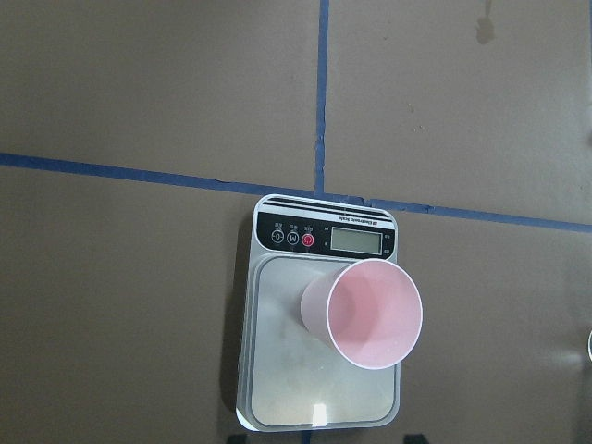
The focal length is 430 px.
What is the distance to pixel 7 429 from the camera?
32.5cm

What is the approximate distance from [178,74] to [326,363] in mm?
297

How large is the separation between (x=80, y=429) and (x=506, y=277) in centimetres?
45.4

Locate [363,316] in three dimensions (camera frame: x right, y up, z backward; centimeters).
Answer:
(5.9, -8.0, -37.4)

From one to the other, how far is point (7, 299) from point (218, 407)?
19.2cm

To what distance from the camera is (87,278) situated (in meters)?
0.355

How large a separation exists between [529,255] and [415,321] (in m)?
0.268

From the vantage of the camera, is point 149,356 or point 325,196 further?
point 325,196

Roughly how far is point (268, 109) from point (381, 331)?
234mm

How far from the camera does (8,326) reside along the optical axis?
1.092 ft

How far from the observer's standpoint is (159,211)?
37.9 cm

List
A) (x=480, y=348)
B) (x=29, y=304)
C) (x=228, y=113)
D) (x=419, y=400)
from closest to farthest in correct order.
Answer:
(x=29, y=304)
(x=228, y=113)
(x=419, y=400)
(x=480, y=348)

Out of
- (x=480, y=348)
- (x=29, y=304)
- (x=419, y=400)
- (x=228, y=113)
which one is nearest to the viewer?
(x=29, y=304)

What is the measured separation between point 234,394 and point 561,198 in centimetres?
45.5

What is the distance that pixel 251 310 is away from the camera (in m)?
0.366

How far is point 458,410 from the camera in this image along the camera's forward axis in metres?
0.455

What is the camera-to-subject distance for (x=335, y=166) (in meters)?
0.441

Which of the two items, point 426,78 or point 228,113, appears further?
point 426,78

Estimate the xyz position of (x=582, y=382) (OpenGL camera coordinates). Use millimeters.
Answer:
(345, -191, -517)

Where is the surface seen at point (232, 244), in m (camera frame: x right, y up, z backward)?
(-0.059, -0.019, -0.397)

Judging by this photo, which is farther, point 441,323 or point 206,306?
point 441,323

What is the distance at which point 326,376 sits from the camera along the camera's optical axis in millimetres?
382

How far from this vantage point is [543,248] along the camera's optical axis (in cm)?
52.0
